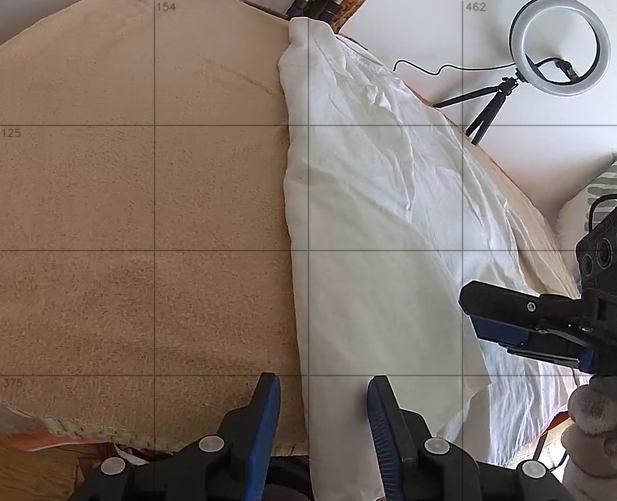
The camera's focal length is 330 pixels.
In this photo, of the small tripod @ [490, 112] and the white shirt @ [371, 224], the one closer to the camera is the white shirt.
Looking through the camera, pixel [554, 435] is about 95cm away.
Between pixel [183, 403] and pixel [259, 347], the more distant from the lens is pixel [259, 347].
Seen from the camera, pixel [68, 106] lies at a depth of 15cm.
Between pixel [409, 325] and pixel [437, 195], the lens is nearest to pixel [409, 325].
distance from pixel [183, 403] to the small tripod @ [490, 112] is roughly 77cm
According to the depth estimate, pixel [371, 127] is 29cm from the camera.
